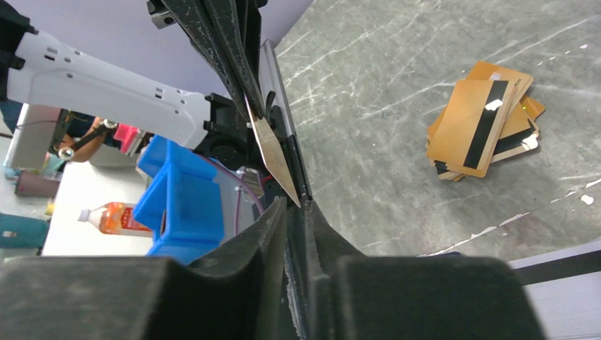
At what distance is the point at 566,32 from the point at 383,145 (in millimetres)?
195

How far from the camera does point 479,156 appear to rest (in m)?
0.28

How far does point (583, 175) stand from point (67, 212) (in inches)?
112.74

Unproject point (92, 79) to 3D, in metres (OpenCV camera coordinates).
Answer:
(-0.232, -0.097, 0.331)

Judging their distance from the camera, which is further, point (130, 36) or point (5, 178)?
point (5, 178)

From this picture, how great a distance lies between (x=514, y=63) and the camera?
0.29 metres

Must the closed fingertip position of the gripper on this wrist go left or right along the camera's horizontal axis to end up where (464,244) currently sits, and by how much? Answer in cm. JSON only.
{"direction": "right", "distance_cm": 15.1}

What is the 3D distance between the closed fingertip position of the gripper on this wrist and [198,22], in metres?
0.11

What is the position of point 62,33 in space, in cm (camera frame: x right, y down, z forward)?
(-45.9, -25.4, 57.2)

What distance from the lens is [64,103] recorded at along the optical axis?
0.33 m

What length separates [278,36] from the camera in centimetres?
66.1

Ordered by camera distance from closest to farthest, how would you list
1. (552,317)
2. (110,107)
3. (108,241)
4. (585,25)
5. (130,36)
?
(552,317)
(585,25)
(110,107)
(130,36)
(108,241)

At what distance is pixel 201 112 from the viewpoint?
0.40 meters

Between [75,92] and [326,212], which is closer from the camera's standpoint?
[75,92]

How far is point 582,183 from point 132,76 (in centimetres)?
45.3

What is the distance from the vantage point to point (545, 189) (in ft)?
0.81

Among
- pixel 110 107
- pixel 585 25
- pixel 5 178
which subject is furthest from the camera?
pixel 5 178

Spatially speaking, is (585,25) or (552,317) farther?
(585,25)

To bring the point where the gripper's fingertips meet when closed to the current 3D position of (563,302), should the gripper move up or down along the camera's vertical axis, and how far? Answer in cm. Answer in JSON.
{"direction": "down", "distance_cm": 7.7}

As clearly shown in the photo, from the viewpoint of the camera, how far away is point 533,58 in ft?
0.91

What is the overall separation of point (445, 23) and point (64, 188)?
9.566ft

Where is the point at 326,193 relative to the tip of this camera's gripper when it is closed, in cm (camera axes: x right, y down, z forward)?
(3.4, 1.6, 27.7)

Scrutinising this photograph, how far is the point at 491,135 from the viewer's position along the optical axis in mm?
275

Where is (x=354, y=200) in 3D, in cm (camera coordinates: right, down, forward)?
(6.0, 4.0, 38.8)

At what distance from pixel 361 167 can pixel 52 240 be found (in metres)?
2.54

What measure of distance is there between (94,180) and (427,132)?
2887 mm

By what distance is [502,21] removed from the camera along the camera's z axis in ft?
1.01
